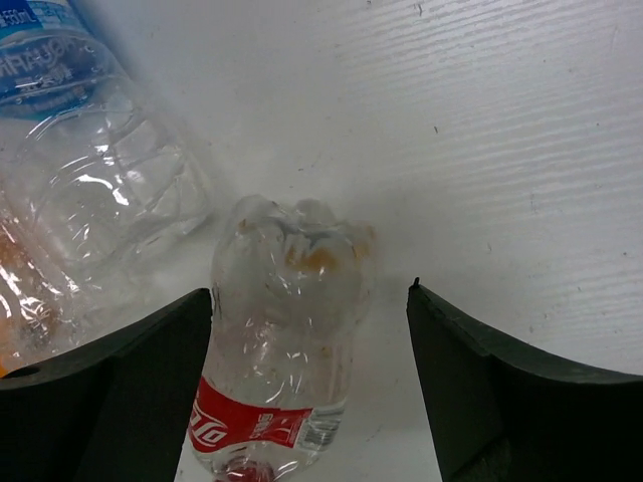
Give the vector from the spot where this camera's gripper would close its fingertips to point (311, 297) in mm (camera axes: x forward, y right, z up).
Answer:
(4, 1, -2)

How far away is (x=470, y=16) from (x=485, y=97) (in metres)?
0.029

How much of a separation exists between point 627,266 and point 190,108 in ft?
0.633

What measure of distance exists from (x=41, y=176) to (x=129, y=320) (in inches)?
3.39

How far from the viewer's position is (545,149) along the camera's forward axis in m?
0.149

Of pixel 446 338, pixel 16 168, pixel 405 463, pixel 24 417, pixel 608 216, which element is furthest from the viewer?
pixel 405 463

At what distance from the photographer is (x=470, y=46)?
0.476 feet

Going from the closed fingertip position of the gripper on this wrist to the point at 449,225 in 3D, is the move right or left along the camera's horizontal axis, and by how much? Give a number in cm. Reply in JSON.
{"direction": "right", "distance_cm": 5.8}

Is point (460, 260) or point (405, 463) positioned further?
point (405, 463)

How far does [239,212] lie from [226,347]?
0.208 ft

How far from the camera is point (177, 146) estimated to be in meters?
0.184

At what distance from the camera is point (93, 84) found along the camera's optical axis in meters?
0.175

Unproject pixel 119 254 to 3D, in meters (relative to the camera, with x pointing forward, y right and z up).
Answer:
(0.207, -0.107, -0.006)

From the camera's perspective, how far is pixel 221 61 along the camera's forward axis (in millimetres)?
169

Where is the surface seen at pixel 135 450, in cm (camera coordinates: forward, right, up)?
(8.9, -4.3, -4.7)

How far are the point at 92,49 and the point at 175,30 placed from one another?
0.112 ft

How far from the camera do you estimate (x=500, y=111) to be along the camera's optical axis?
149mm

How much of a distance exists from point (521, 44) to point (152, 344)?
15.6cm

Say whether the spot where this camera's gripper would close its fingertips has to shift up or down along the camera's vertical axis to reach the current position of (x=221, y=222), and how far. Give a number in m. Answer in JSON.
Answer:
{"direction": "up", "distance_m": 0.029}

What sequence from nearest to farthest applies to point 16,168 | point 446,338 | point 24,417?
point 24,417 < point 446,338 < point 16,168

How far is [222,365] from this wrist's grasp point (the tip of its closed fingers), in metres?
0.044

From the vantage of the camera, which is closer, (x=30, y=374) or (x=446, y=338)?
(x=30, y=374)

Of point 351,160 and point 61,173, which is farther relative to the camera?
point 61,173

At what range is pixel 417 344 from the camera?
13.3 cm

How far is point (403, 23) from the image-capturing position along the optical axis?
0.148 m

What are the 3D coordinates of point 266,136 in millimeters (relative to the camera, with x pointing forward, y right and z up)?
(173, -25, 47)

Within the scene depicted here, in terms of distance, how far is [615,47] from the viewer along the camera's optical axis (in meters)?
0.135
